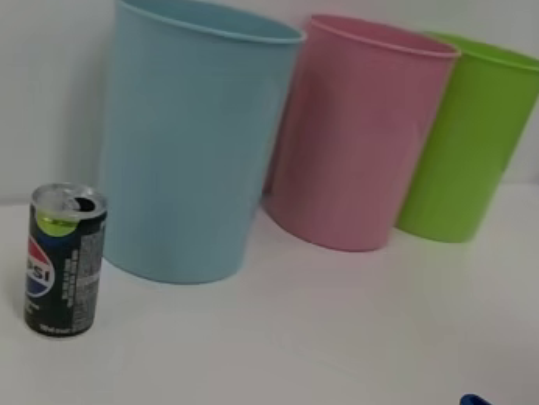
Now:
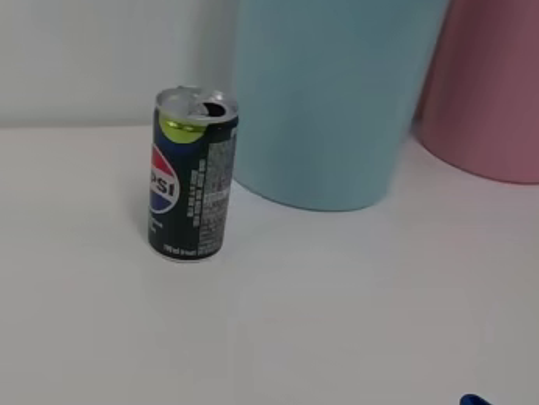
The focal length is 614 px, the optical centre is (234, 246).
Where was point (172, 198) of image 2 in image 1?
[47, 283]
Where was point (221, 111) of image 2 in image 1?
[92, 206]
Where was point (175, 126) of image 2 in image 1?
[49, 222]
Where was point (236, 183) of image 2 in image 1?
[106, 262]
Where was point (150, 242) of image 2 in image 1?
[26, 322]
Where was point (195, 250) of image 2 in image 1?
[69, 327]
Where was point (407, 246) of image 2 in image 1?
[258, 314]
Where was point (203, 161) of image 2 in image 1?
[75, 250]
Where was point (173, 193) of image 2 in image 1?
[49, 279]
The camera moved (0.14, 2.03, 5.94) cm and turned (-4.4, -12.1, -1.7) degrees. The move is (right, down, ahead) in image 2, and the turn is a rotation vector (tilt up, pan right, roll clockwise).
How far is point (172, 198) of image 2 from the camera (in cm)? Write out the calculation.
Match in image 1: (47, 283)
Lens distortion: small
Without the rotation = (47, 283) rotated by (4.4, 12.1, 1.7) degrees = (182, 232)
Parallax in y = 232 - 198 = 34 px
Pixels from centre = 232 - 246 = -14 px
Depth = (focal length * move down - pixels from centre * move ahead) / parallax = (614 * 2.03 - (-14) * 5.94) / 34 = (1246.42 - (-83.16)) / 34 = 1329.58 / 34 = 39.1 cm
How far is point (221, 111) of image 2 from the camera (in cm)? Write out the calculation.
Match in image 1: (92, 206)
Lens distortion: small
Without the rotation = (92, 206) rotated by (4.4, 12.1, 1.7) degrees = (225, 158)
Parallax in y = 158 - 111 = 47 px
Pixels from centre = 158 - 246 = -88 px
Depth = (focal length * move down - pixels from centre * move ahead) / parallax = (614 * 2.03 - (-88) * 5.94) / 47 = (1246.42 - (-522.72)) / 47 = 1769.14 / 47 = 37.6 cm
